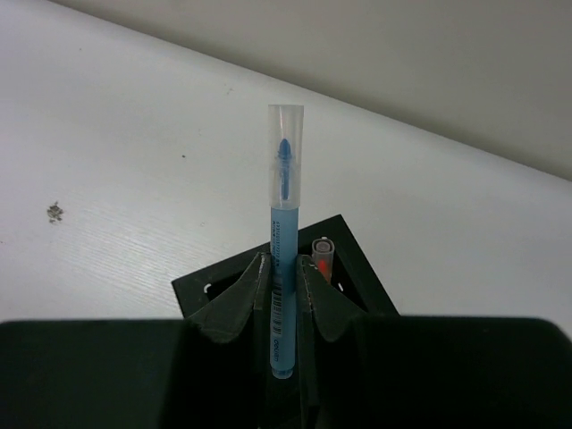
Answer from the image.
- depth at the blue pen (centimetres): 13.5
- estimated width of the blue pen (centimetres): 1.1
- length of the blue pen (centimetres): 11.2
